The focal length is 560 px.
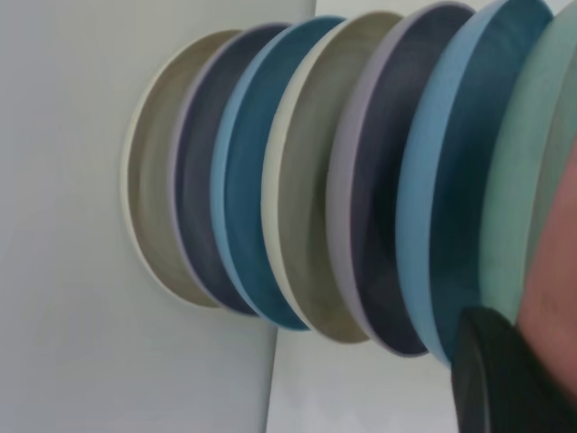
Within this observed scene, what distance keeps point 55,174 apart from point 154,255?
0.075 metres

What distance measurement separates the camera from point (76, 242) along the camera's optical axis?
0.317 metres

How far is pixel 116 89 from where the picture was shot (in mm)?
323

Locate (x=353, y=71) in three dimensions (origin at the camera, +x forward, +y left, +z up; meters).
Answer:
(0.298, -0.035, 0.077)

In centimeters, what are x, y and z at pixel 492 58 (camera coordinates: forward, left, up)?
(26.2, -9.5, 7.4)

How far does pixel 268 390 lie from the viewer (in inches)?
19.64

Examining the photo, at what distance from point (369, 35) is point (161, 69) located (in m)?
0.122

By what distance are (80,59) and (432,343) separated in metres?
0.233

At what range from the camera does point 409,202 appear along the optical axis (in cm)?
22.8

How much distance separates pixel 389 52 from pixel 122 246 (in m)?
0.196

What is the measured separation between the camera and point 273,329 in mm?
489

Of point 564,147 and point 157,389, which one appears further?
point 157,389

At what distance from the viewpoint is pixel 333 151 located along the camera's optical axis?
253mm

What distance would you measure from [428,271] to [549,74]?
0.089m

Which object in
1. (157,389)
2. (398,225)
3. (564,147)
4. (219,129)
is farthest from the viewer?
(157,389)

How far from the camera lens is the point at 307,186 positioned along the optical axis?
0.286 meters

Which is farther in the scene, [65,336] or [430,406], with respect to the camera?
[430,406]

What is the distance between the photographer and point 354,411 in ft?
1.503

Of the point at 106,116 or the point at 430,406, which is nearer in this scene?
the point at 106,116

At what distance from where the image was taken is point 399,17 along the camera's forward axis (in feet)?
0.976

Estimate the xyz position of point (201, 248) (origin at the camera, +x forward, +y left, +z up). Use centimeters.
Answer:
(32.0, 5.0, -1.9)

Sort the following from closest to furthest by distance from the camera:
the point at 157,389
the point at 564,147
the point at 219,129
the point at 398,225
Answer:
the point at 564,147, the point at 398,225, the point at 219,129, the point at 157,389
